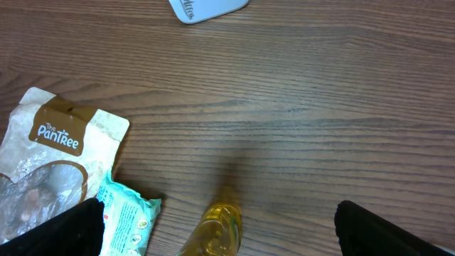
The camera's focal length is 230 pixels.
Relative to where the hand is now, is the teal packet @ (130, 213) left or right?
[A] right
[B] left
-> [B] left
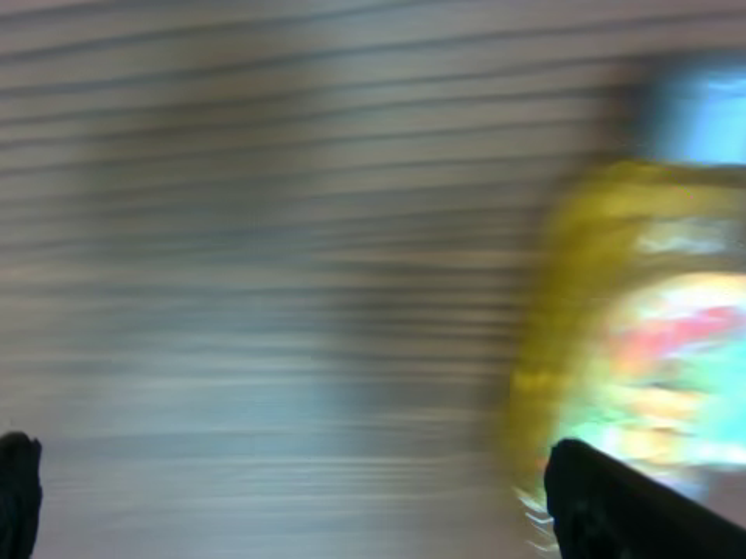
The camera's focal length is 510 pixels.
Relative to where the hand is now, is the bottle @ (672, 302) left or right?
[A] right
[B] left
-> [A] right
